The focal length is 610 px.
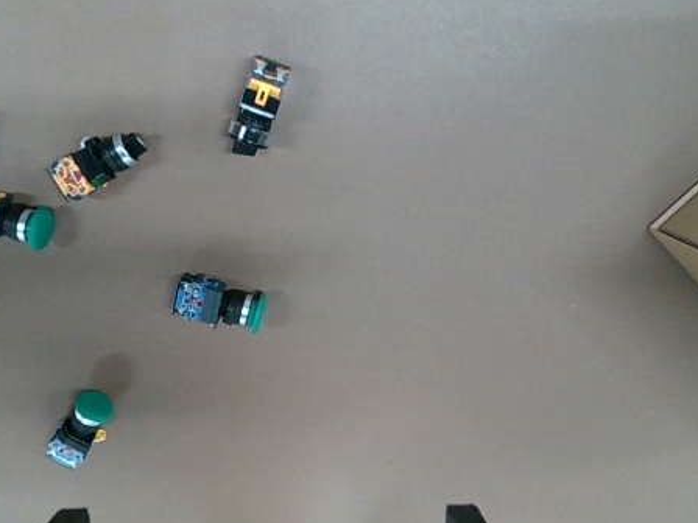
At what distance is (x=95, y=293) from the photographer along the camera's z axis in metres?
0.540

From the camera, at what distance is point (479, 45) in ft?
1.637

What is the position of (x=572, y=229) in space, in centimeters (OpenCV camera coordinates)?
(19.9, -2.8, 55.4)

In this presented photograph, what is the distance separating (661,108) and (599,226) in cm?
10.8

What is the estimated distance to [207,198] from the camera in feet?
1.708

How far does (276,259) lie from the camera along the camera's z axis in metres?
0.543

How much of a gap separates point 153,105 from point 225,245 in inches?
5.18

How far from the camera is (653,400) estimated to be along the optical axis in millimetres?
619

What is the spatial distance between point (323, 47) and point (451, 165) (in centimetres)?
14.5

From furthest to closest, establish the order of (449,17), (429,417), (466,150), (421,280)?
(429,417) > (421,280) > (466,150) > (449,17)

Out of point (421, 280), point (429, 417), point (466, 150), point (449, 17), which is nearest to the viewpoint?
point (449, 17)

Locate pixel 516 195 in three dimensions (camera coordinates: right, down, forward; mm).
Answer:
(145, -57, 540)

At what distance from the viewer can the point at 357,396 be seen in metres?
0.593

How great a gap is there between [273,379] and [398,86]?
0.957 ft

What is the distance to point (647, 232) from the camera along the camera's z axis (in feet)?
1.838

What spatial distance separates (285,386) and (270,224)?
6.46 inches

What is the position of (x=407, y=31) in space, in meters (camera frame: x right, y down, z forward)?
(0.045, -0.181, 0.491)

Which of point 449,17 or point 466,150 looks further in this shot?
point 466,150

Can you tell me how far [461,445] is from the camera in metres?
0.620

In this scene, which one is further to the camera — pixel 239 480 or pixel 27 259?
pixel 239 480

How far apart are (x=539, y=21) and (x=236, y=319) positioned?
0.350 metres

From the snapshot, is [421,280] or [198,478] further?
[198,478]

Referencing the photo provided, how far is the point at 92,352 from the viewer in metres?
0.558
